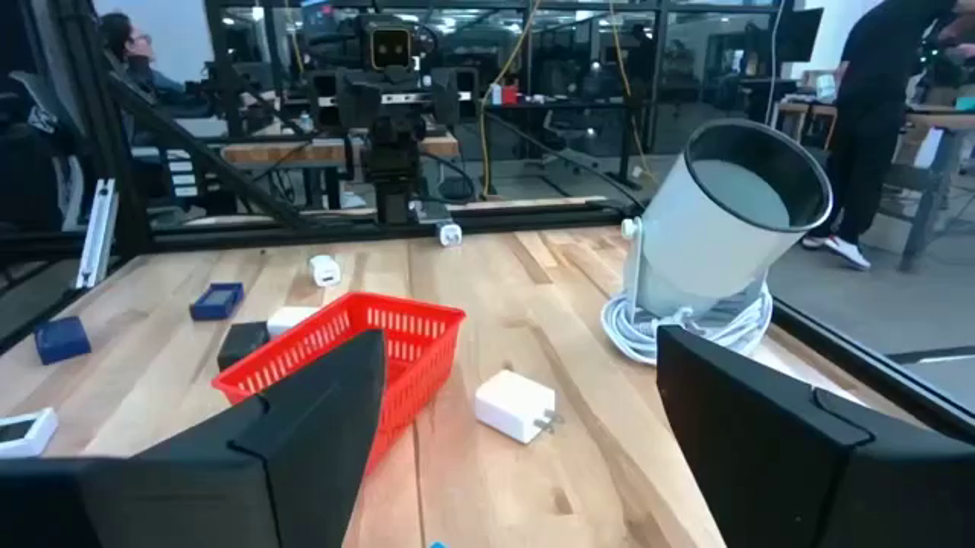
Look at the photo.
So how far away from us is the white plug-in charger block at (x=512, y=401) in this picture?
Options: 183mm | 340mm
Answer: 340mm
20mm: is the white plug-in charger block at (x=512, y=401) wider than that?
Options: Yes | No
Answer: Yes
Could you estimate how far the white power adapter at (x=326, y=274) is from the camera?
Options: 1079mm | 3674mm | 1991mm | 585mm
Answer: 585mm
